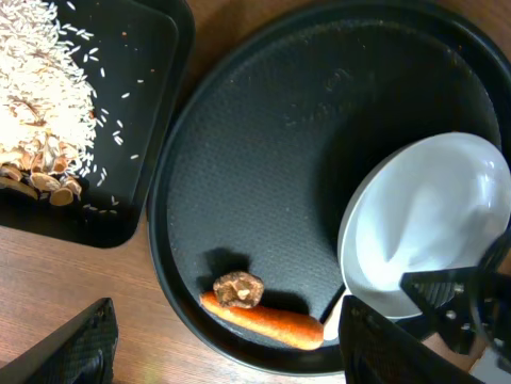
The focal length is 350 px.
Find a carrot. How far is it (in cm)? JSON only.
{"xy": [292, 329], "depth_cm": 33.8}
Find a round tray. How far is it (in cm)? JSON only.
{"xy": [365, 76], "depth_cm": 29.1}
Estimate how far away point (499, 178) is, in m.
0.331
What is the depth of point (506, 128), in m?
0.325
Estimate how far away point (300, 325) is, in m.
0.340
